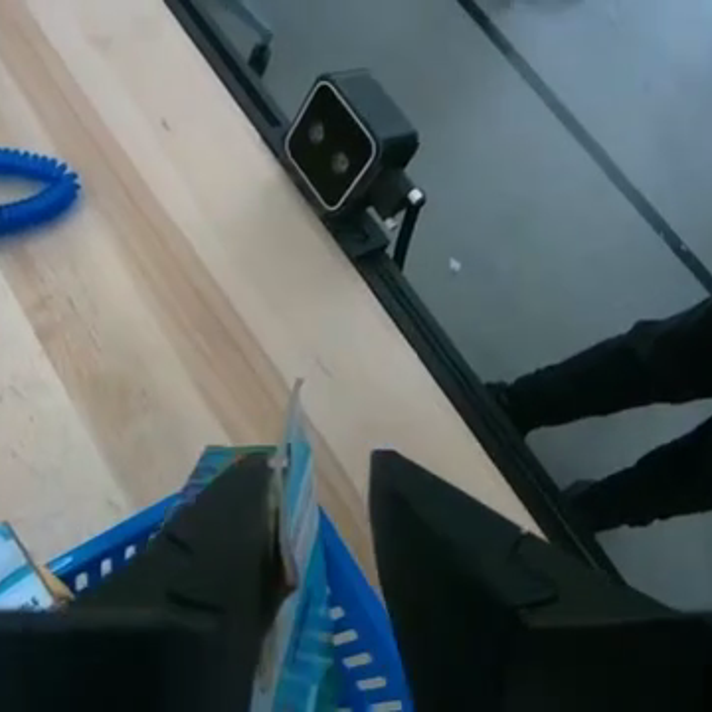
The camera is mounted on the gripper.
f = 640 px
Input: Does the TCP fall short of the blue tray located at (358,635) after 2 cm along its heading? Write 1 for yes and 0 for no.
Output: 1
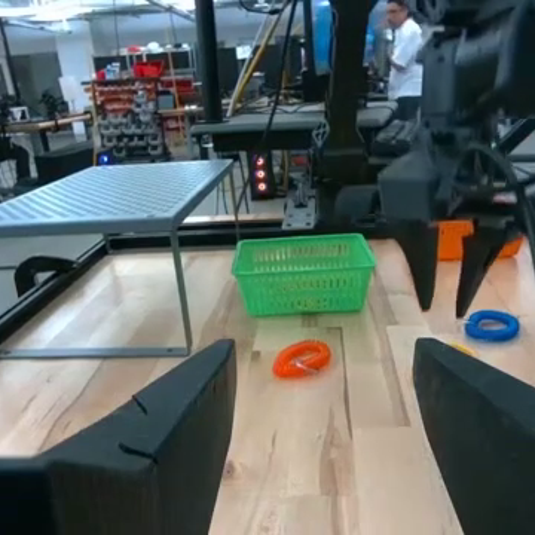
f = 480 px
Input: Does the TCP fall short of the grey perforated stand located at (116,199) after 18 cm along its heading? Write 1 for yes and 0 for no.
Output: 1
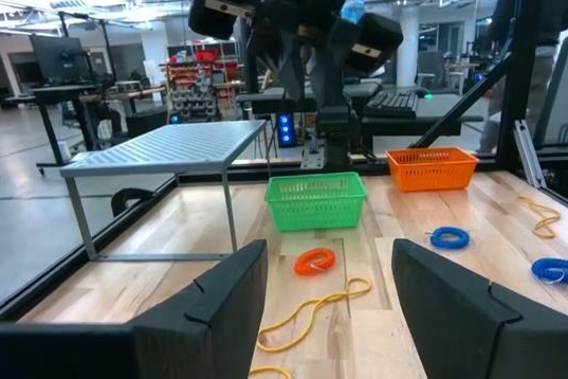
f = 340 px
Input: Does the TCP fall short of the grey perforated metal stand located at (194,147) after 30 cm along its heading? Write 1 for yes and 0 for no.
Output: 1
